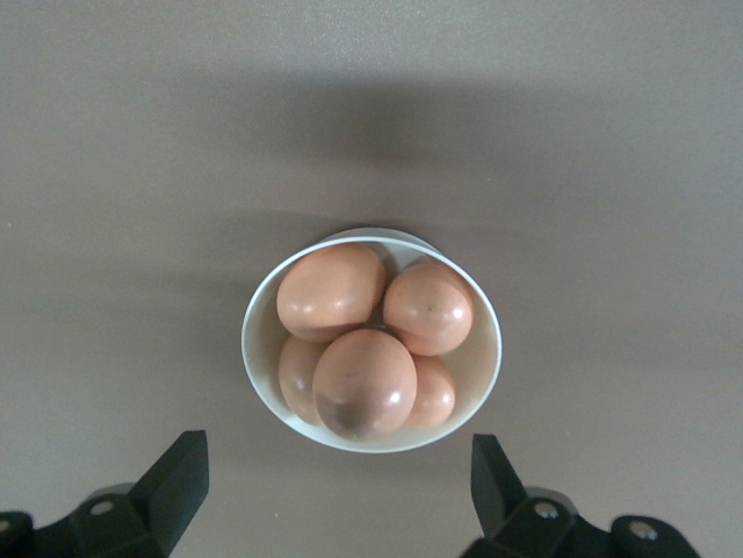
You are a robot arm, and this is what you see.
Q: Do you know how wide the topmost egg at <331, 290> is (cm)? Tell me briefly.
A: Probably around 5.1 cm.
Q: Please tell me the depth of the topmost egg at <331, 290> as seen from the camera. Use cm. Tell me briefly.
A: About 19.2 cm.
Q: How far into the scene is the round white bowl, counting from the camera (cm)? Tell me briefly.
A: 21.9 cm or so.
